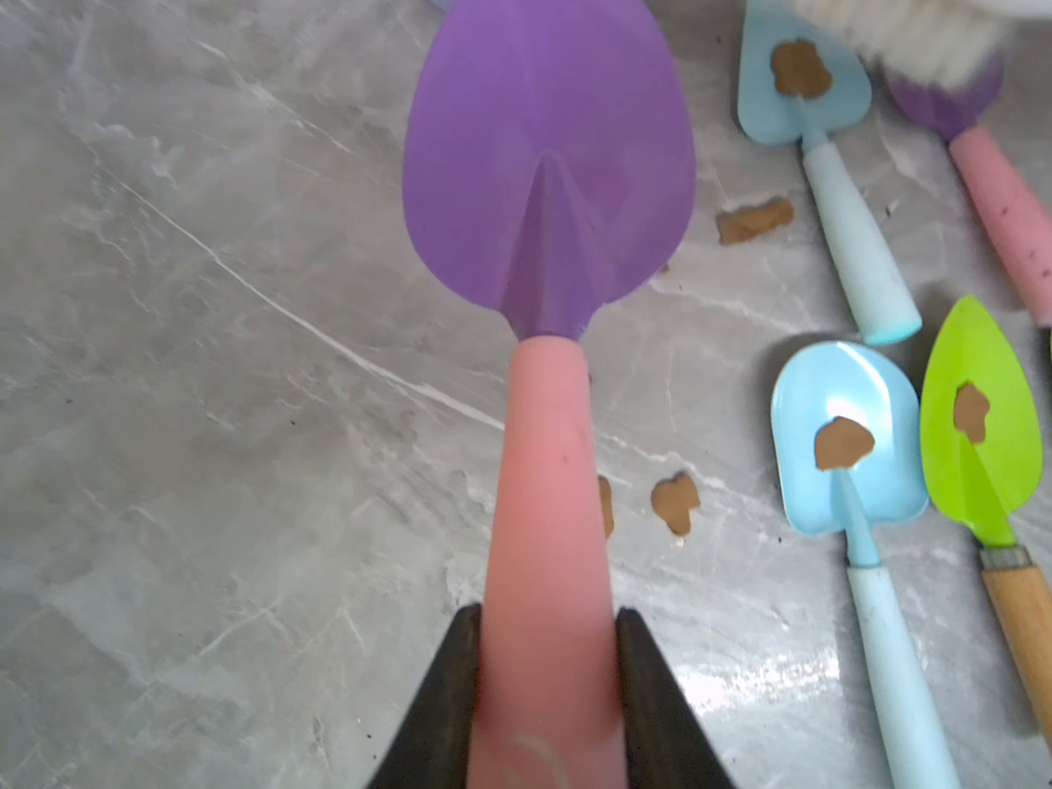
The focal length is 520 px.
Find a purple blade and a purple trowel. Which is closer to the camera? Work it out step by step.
Purple blade: pixel (550, 152), depth ≈ 12.4 cm
Purple trowel: pixel (1040, 261), depth ≈ 24.3 cm
Comparison: 12.4 < 24.3
Closer: purple blade
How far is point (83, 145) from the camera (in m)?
0.318
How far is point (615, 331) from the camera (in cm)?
28.0
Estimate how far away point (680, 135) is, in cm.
12.1
